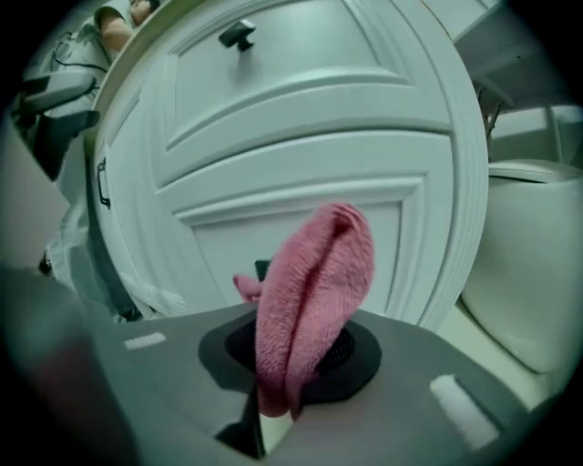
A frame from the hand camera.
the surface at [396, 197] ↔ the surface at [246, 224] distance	121 millimeters
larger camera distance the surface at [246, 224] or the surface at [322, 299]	the surface at [246, 224]
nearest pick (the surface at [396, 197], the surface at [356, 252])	the surface at [356, 252]
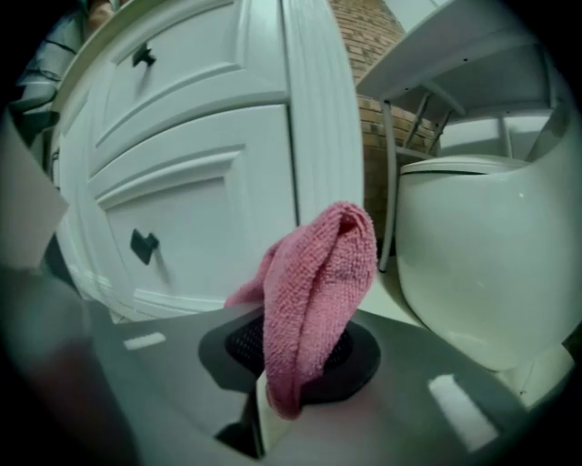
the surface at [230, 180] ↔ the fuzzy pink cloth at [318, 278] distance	87 millimeters
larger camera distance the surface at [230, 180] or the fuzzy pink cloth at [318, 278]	the surface at [230, 180]
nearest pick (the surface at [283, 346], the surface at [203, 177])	the surface at [283, 346]
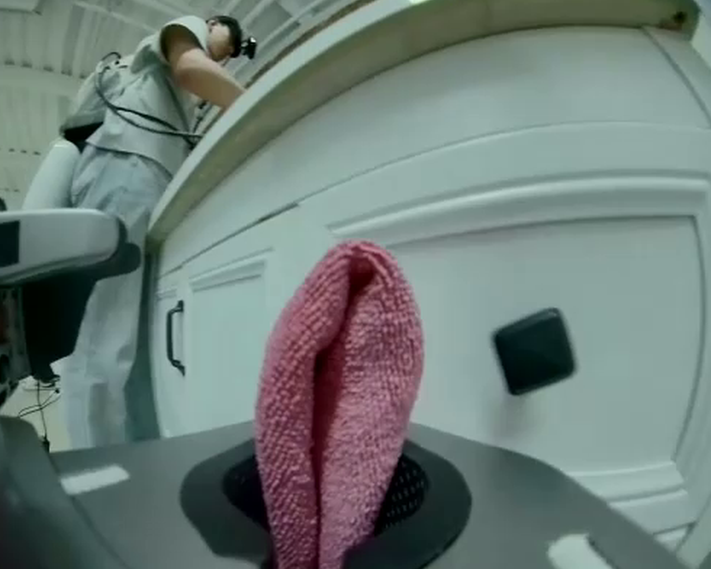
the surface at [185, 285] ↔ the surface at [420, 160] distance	372 millimeters
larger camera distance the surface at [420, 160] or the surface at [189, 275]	the surface at [189, 275]
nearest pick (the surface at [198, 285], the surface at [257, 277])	the surface at [257, 277]
